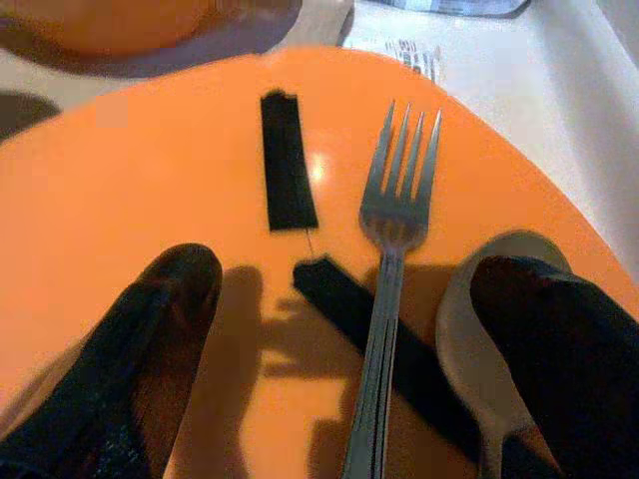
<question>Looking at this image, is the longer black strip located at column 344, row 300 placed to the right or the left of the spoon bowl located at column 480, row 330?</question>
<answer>Left.</answer>
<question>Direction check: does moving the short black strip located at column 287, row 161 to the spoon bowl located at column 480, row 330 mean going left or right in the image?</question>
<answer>Right.</answer>
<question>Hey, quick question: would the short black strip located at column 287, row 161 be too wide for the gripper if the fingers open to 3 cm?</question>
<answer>No.</answer>
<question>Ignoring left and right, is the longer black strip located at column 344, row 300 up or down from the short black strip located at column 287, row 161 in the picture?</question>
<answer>Down.</answer>
